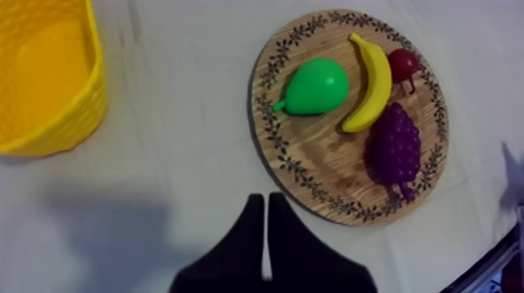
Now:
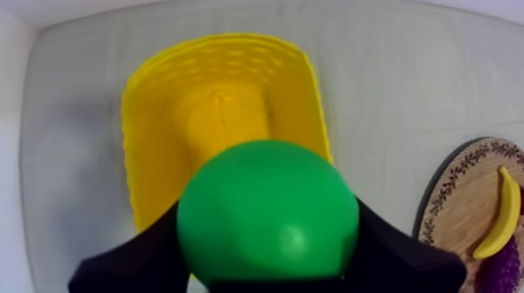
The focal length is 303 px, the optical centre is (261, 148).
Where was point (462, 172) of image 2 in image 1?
[295, 44]
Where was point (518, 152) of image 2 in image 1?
[372, 20]
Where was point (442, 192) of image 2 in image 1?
[271, 65]
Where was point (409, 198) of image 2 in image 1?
[234, 79]
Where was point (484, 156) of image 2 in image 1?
[322, 27]
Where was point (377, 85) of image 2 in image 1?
out of view
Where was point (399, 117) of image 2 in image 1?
[210, 12]
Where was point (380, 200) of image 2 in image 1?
[199, 86]
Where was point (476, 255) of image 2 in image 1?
[346, 128]
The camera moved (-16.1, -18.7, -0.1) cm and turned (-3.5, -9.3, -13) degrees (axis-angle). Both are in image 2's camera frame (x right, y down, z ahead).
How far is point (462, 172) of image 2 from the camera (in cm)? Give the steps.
In image 1: (295, 44)
Lens distortion: too large to triangulate
Depth ~ 38.5 cm
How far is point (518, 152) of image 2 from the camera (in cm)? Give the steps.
In image 1: (372, 20)
Lens distortion: too large to triangulate
Depth ~ 39.1 cm
